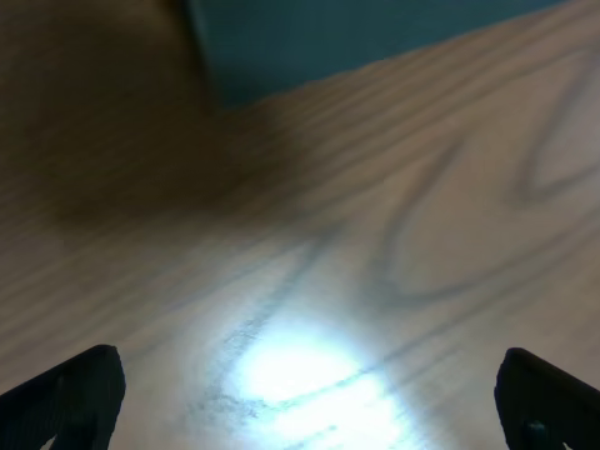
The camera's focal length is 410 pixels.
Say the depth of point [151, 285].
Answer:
0.181 m
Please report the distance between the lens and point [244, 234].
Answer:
0.188 m
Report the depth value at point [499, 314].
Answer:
0.217 m
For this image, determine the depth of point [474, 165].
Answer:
0.211 m
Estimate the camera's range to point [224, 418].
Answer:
0.189 m
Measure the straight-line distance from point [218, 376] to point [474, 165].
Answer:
0.166 m
